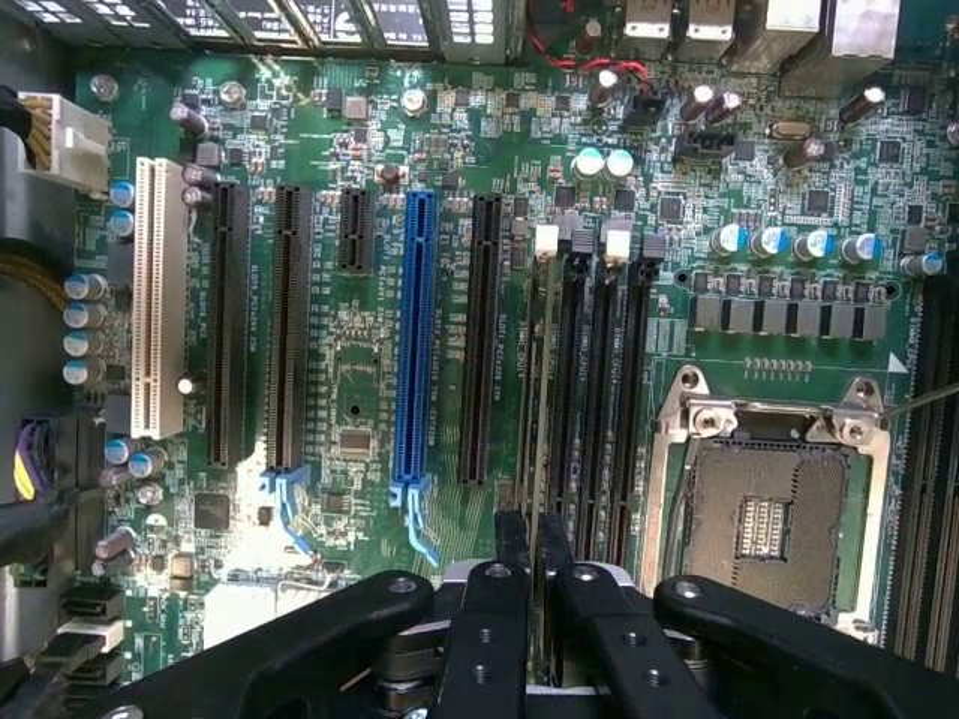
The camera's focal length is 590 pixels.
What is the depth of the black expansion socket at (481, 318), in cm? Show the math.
Real size ≈ 8.9 cm
Edges: (472, 483), (489, 196)
Size in the image = √((489 - 472)² + (483 - 196)²) = 288 px
Distance from the camera = focal length · real size / size in the image = 590 · 8.9 / 288 = 18.2 cm
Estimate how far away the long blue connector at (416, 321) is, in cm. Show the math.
Real size ≈ 9.1 cm
Edges: (408, 485), (423, 190)
Size in the image = √((423 - 408)² + (485 - 190)²) = 295 px
Distance from the camera = focal length · real size / size in the image = 590 · 9.1 / 295 = 18.2 cm
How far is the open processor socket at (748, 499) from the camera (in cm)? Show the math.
Real size ≈ 7.7 cm
Edges: (647, 493), (883, 509)
Size in the image = √((883 - 647)² + (509 - 493)²) = 237 px
Distance from the camera = focal length · real size / size in the image = 590 · 7.7 / 237 = 19.2 cm
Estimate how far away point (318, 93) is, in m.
0.185
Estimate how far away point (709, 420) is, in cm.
18.5
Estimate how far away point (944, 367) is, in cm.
18.2
